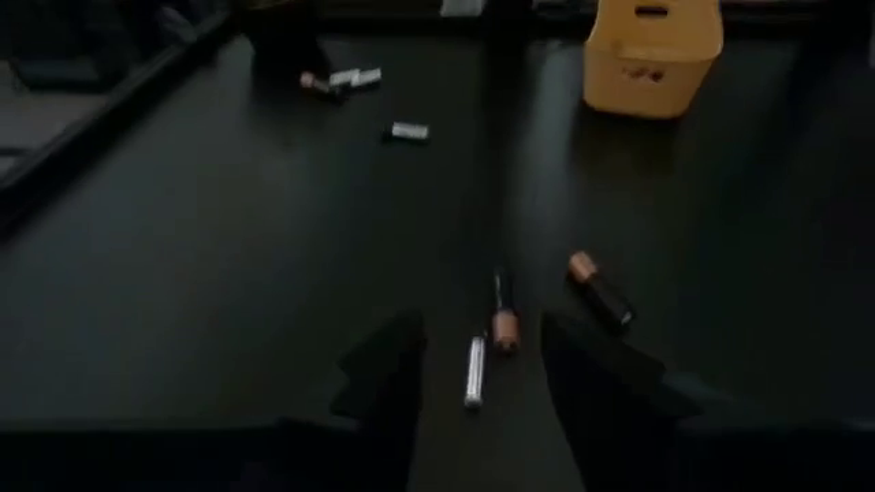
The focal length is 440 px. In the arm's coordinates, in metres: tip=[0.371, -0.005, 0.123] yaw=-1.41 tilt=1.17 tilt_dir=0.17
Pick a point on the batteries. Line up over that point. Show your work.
Batteries: pixel (495, 328)
Spot straight below the gripper: below the picture
Gap right in the picture ≈ 0.018 m
Gap up in the picture ≈ 0.079 m
Picture right, in the arm's axes = (cos(yaw), sin(yaw)) = (cos(-1.41), sin(-1.41)) = (0.160, -0.987)
Picture up, in the arm's axes = (-sin(yaw), cos(yaw)) = (0.987, 0.160)
Move = gap right * picture right + gap up * picture up = 0.018 * (0.160, -0.987) + 0.079 * (0.987, 0.160) = (0.081, -0.005) m
Target = tip + move = (0.371, -0.005) + (0.081, -0.005) = (0.452, -0.010) m
Distance to move = sqrt(0.081^2 + (-0.005)^2) = 0.081 m
Lined up before moving (within 0.02 m)? 0.081 >= 0.02, so no
